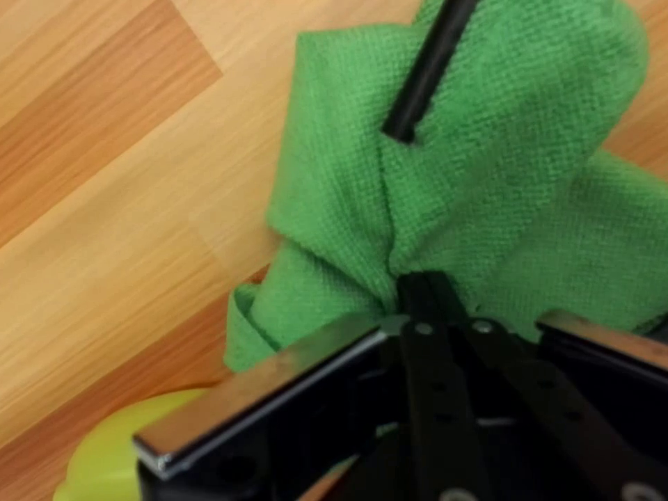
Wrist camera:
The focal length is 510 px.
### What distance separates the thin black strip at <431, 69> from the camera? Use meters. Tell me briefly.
The thin black strip at <431, 69> has a depth from the camera of 0.13 m.

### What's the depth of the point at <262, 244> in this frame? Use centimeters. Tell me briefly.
Along the camera's viewing axis, the point at <262, 244> is 19 cm out.

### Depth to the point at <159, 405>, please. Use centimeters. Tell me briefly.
Relative to the camera, the point at <159, 405> sits at a depth of 19 cm.

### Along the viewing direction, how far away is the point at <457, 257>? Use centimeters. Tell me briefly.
From the viewpoint of this photo, the point at <457, 257> is 15 cm away.

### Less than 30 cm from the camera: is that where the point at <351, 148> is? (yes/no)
Yes.

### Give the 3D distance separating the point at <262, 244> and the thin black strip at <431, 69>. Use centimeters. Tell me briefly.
From the point at <262, 244> to the thin black strip at <431, 69> it is 9 cm.

